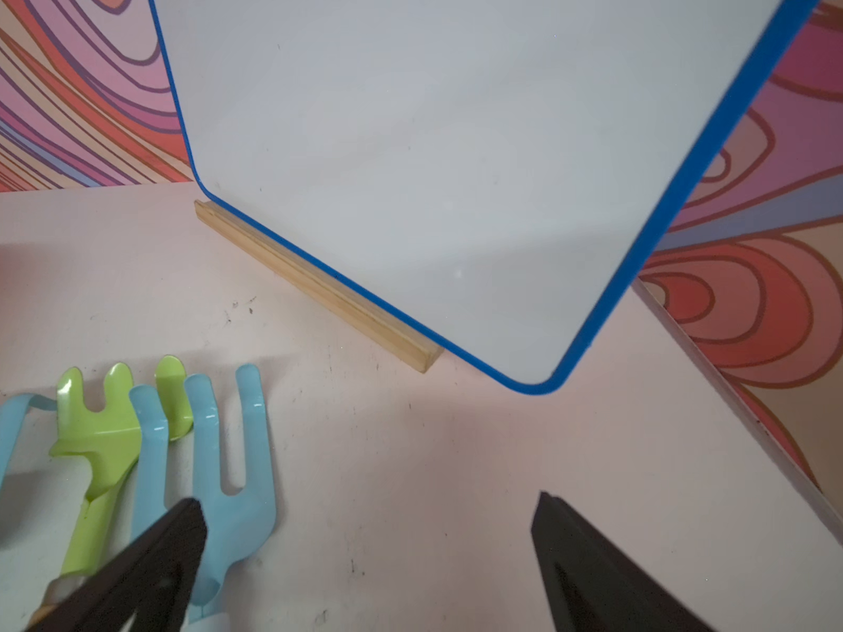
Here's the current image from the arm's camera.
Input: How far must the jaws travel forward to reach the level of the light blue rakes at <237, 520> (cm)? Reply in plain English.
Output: Around 4.6 cm forward.
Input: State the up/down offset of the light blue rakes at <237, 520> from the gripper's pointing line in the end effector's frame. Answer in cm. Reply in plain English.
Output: Roughly 6.8 cm down.
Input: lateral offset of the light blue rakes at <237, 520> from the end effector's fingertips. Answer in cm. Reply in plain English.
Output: Looks like 6.5 cm to the left.
